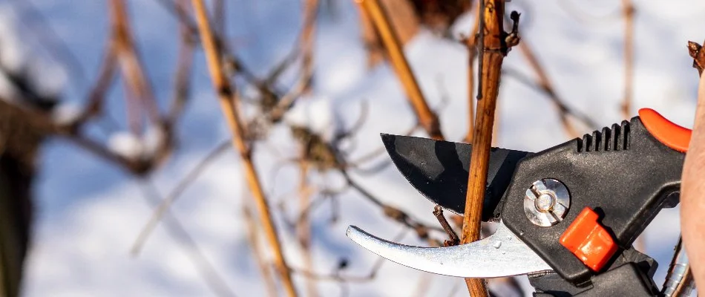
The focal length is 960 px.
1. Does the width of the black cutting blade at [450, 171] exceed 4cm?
no
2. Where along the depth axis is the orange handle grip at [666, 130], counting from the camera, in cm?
~25.7cm
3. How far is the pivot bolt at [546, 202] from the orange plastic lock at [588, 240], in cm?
~1.6cm
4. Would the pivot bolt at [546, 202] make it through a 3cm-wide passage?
yes
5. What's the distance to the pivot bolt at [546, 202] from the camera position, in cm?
~27.0cm
